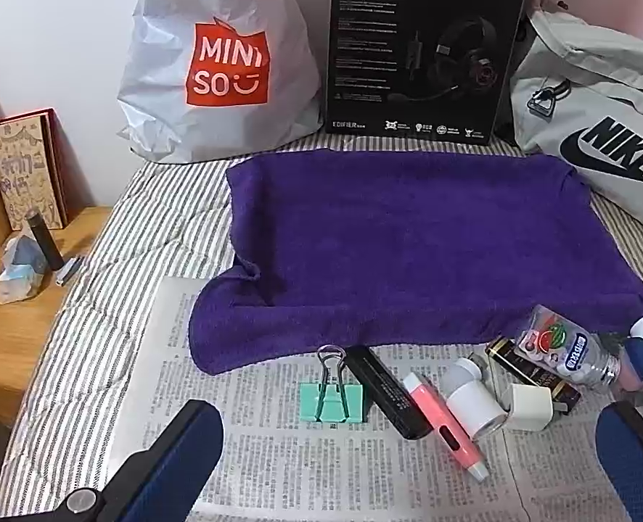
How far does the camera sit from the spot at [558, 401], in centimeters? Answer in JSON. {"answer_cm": 26.7}
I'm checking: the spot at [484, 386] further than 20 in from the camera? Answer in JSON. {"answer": false}
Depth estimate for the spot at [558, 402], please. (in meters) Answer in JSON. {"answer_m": 0.260}
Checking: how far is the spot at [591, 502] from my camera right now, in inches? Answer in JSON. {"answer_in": 8.4}
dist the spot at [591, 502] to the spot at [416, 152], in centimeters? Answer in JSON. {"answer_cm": 35.9}
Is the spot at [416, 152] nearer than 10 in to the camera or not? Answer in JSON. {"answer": false}
